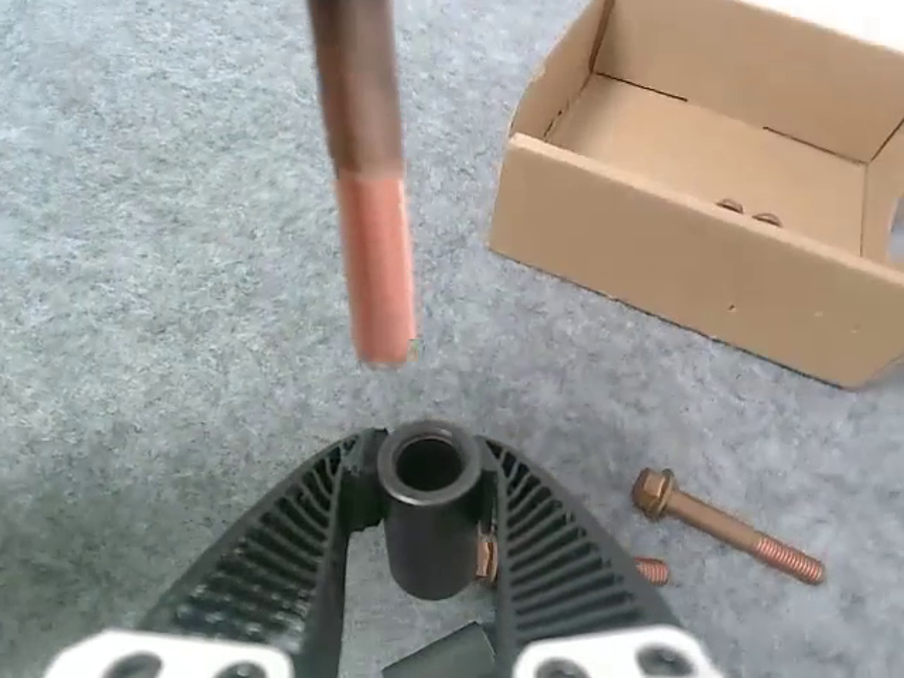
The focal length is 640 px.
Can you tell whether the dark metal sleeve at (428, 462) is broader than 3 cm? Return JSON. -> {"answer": false}
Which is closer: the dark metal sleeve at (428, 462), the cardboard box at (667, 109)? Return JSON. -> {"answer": "dark metal sleeve"}
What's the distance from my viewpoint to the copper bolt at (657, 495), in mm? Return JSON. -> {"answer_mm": 242}
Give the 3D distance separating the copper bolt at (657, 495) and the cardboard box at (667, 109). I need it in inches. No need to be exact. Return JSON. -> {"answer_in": 10}
